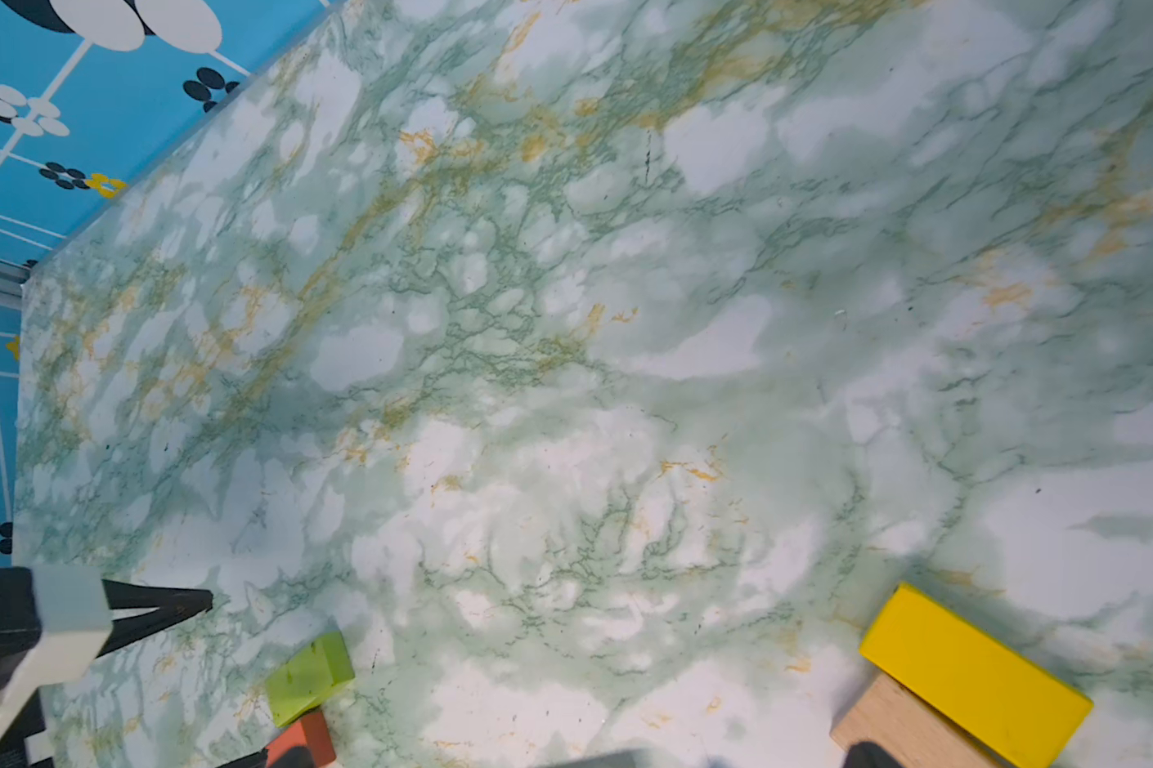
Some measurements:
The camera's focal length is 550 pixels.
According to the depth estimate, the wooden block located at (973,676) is 6.8 inches from the camera.
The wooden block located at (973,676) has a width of 1.1 inches.
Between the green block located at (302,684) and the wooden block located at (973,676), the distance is 12.4 inches.
